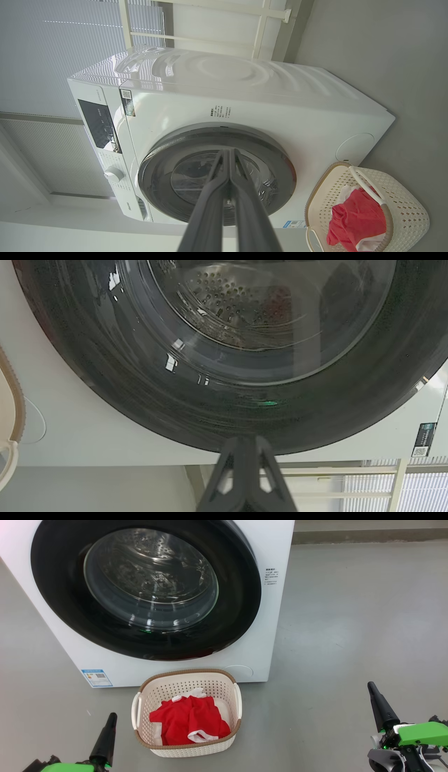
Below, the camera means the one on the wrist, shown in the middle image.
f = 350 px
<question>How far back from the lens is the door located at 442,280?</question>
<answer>33 cm</answer>
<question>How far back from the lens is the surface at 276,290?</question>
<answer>43 cm</answer>
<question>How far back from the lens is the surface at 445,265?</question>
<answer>33 cm</answer>
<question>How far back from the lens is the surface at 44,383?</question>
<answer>50 cm</answer>
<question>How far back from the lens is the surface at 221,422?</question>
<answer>46 cm</answer>
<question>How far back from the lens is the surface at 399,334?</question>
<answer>38 cm</answer>
